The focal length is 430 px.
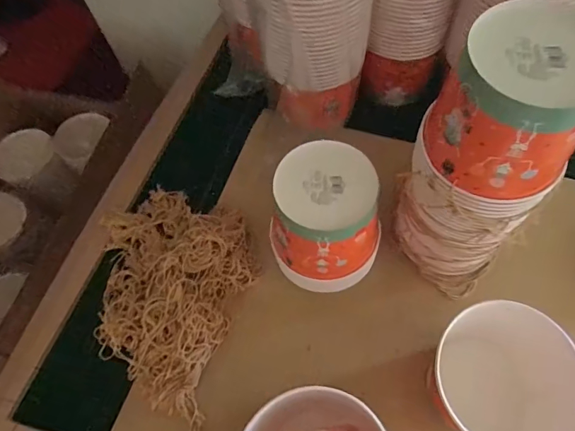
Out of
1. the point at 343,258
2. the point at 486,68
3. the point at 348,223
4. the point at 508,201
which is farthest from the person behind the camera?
the point at 343,258

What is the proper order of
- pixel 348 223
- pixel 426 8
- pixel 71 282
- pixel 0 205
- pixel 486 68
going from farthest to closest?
pixel 0 205 > pixel 71 282 > pixel 426 8 > pixel 348 223 > pixel 486 68

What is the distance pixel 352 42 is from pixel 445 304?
40.6cm

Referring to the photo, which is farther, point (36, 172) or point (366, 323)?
point (36, 172)

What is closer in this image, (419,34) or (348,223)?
(348,223)

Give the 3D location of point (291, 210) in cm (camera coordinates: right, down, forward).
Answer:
(0.5, -0.5, 51.4)

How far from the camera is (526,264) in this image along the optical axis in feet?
2.511

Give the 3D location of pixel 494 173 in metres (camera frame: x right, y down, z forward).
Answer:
(0.206, -0.042, 0.411)

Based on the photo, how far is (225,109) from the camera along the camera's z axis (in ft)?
2.780

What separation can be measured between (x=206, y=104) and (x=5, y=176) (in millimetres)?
671

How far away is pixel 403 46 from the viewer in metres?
0.656

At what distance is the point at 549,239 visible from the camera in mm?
730

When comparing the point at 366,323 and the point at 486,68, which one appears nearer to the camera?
the point at 486,68

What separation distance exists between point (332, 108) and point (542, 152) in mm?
384

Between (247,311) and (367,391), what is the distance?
8.11 inches

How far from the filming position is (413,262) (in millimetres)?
656

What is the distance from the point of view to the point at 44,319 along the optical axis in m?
0.643

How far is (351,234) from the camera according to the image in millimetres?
521

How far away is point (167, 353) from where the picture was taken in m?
0.602

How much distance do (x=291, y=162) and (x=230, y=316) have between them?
0.251 meters

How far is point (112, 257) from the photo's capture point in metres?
0.721

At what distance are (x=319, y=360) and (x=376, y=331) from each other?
96 mm

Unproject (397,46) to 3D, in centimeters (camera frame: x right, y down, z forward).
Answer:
(17.3, -26.4, 65.8)
